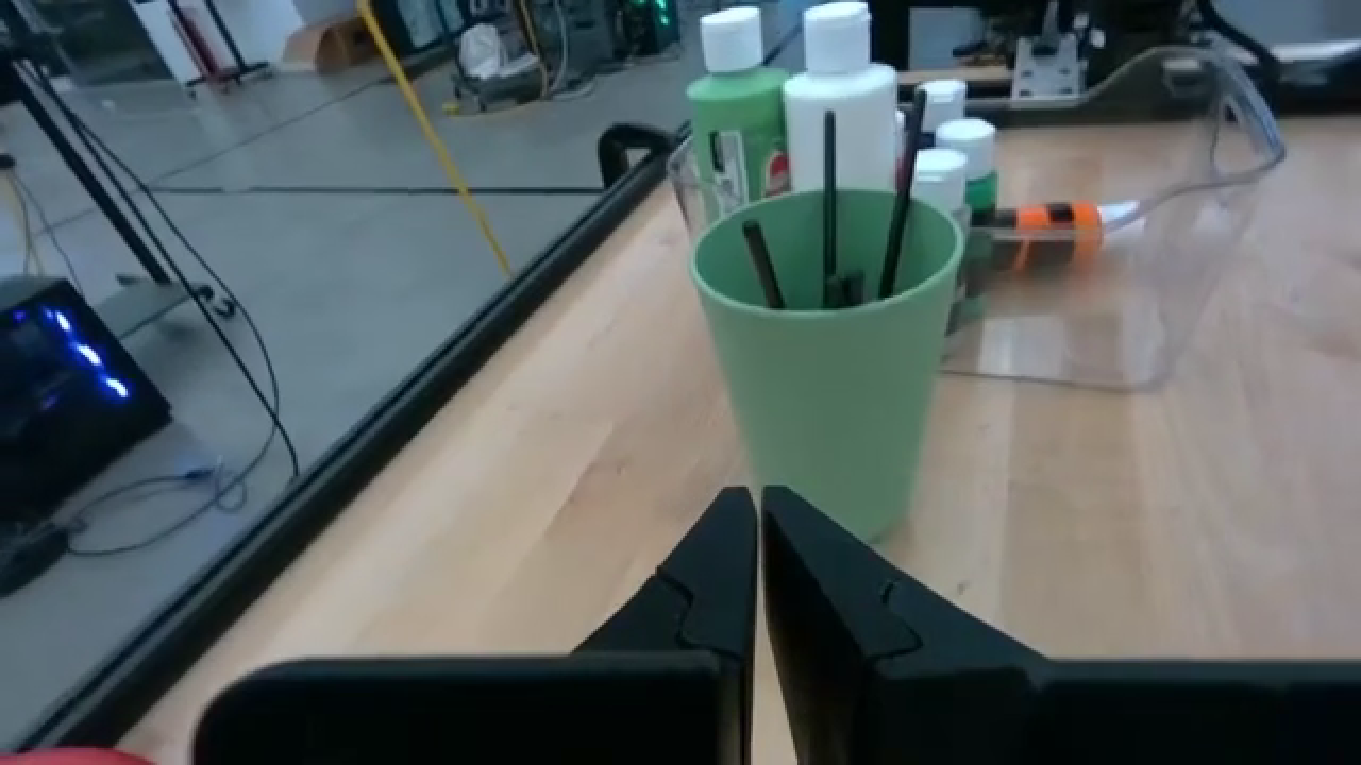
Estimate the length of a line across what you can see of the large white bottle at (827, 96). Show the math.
Physical size ≈ 4.6 cm
Edges: (785, 96), (896, 96)
Size in pixels = 896 − 785 = 111 px
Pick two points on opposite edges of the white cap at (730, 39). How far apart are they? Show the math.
Physical size ≈ 2.6 cm
Edges: (703, 42), (760, 37)
Size in pixels = √((760 − 703)² + (42 − 37)²) = 57 px
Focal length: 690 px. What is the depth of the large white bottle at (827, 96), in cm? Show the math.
Distance from the camera = focal length × physical size ÷ size in pixels = 690 × 4.6 ÷ 111 = 28.6 cm
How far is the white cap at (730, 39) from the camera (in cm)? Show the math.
Distance from the camera = focal length × physical size ÷ size in pixels = 690 × 2.6 ÷ 57 = 31.5 cm
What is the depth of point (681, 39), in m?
4.51
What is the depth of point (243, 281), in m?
2.81
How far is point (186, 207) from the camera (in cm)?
371.7
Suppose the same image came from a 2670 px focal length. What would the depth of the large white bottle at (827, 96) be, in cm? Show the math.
Distance from the camera = focal length × physical size ÷ size in pixels = 2670 × 4.6 ÷ 111 = 110.6 cm
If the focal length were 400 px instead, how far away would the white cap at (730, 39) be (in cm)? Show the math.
Distance from the camera = focal length × physical size ÷ size in pixels = 400 × 2.6 ÷ 57 = 18.2 cm
